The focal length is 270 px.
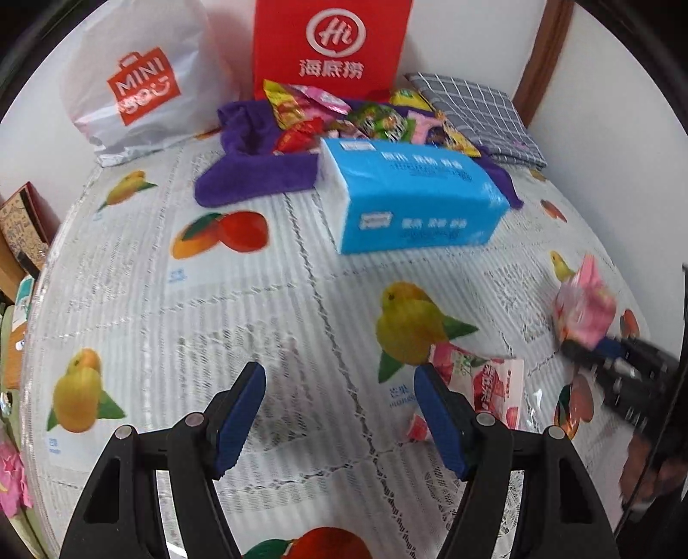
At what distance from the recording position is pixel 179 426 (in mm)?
65

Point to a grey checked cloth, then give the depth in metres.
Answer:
(477,116), 0.394 metres

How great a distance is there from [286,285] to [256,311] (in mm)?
28

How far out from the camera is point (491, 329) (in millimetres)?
178

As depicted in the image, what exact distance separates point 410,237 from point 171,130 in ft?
1.141

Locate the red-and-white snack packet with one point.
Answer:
(482,383)

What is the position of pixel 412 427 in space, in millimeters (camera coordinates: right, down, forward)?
(41, 72, 132)

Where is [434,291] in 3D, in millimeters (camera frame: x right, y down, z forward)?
(71, -6, 190)

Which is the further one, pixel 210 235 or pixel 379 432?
pixel 210 235

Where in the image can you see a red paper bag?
[331,43]

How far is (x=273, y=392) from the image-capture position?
5.34 inches

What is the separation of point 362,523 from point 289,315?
0.434 feet

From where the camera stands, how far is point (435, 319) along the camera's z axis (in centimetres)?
17.6

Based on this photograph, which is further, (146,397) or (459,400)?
(146,397)

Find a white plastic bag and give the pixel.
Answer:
[138,82]

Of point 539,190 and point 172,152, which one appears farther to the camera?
point 539,190

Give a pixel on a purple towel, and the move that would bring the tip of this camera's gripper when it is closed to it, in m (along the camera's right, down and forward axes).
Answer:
(254, 176), offset (-0.074, -0.141, 0.074)

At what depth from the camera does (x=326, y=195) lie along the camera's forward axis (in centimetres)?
20.3

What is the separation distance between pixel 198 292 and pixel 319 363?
0.096 meters

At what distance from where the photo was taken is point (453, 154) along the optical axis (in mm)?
210

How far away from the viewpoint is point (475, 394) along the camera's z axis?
13.1 centimetres

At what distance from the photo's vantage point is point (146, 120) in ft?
0.703

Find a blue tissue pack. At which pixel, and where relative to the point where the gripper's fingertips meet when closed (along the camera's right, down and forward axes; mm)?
[409, 202], offset (47, -100, 37)
